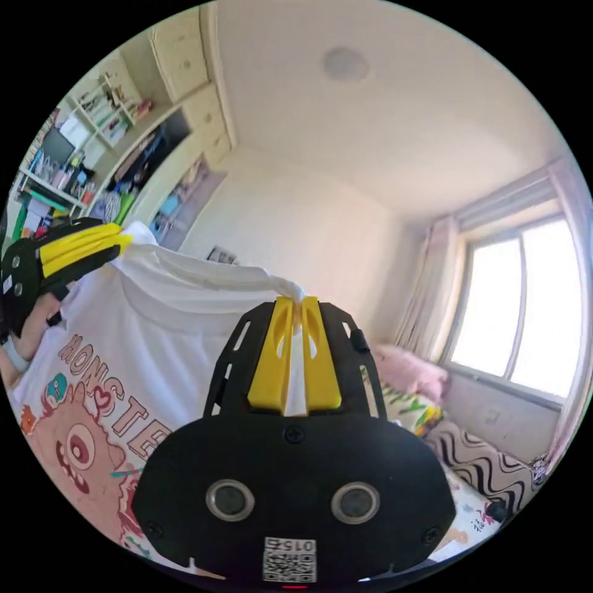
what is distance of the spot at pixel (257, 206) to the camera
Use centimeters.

241.8 centimeters

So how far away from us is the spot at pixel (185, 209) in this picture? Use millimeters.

2320 millimeters

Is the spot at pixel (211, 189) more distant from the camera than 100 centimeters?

Yes

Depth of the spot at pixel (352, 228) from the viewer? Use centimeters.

254.8 centimeters

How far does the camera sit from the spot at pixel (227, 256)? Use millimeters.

2357 millimeters

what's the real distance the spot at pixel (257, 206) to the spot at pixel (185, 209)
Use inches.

49.7 inches

